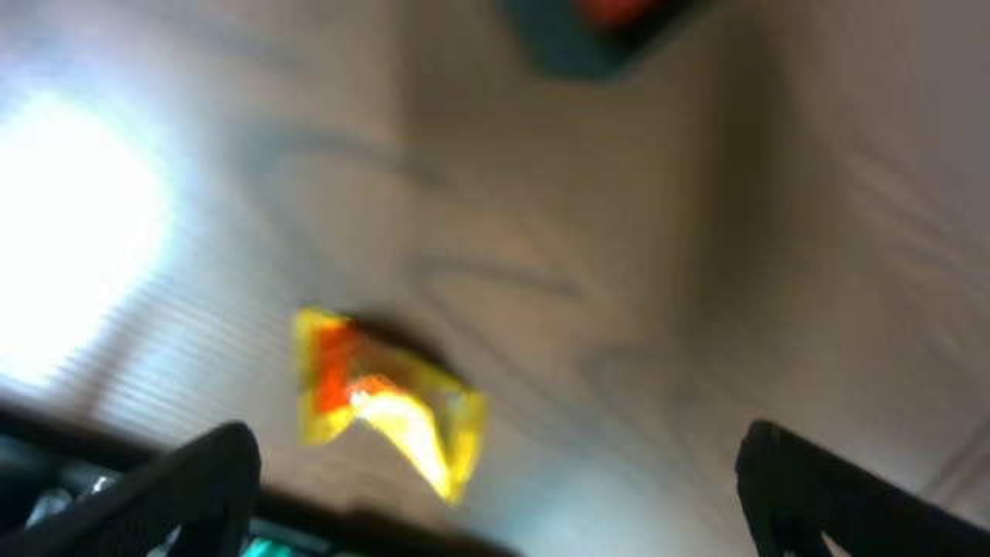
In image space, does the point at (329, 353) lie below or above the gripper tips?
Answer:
above
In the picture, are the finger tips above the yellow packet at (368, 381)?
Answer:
no
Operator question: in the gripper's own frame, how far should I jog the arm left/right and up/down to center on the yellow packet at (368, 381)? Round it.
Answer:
6 centimetres left / 7 centimetres down
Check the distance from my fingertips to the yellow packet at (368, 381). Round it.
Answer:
16 centimetres
